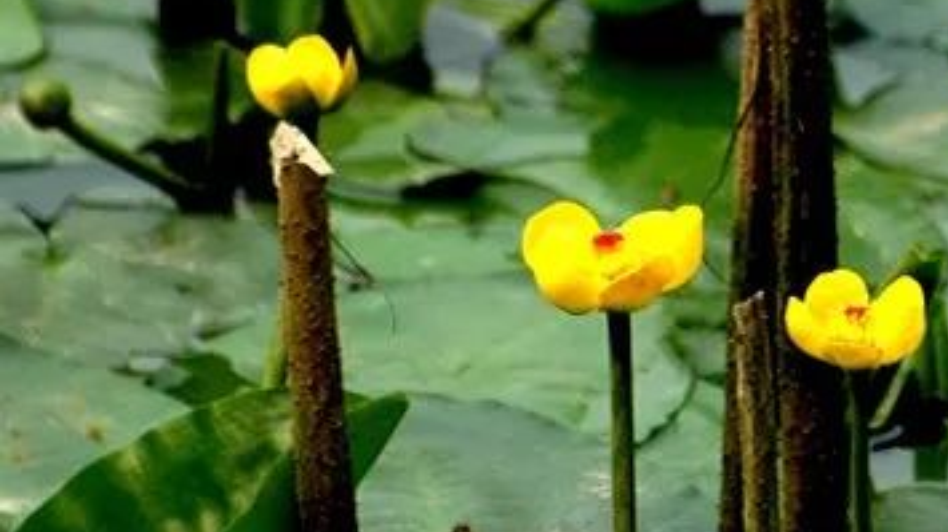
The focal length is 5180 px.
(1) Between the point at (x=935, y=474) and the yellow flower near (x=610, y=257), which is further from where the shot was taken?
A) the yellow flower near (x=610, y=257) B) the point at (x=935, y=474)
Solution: B
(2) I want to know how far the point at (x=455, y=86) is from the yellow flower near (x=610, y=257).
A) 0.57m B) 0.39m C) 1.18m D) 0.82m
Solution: A
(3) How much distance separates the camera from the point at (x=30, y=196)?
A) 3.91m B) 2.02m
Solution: B
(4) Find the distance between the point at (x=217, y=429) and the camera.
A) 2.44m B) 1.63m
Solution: B
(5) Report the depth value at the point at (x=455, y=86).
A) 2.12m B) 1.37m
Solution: A
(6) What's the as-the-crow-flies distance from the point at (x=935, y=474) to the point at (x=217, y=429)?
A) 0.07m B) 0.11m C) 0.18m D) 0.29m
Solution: D
